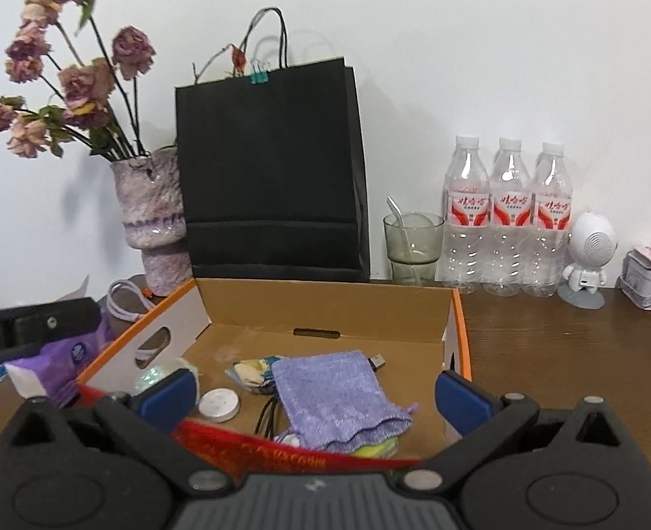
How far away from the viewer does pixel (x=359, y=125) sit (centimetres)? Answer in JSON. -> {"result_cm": 46.3}
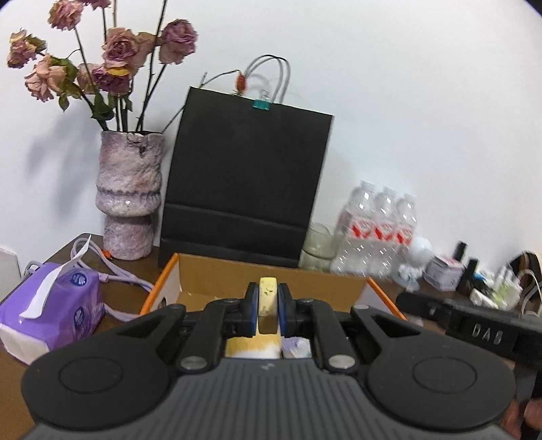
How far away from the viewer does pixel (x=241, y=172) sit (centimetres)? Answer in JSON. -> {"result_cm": 41.1}
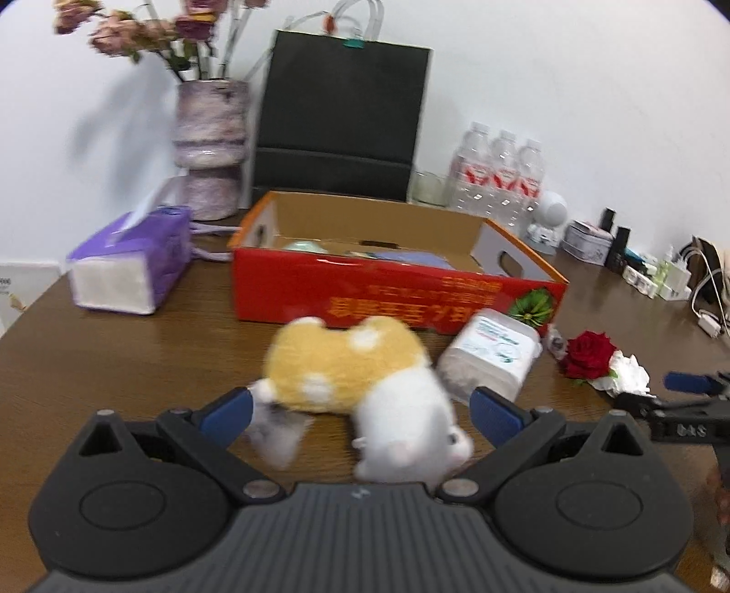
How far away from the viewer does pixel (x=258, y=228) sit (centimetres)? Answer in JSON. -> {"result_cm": 36.3}
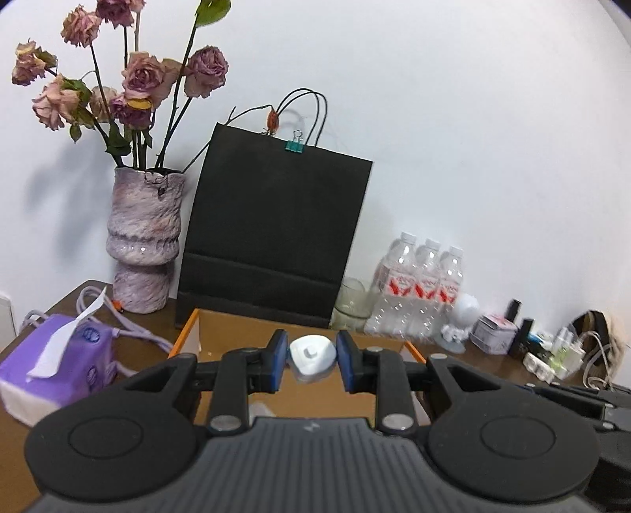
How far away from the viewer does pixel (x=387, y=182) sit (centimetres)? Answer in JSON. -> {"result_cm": 55.8}
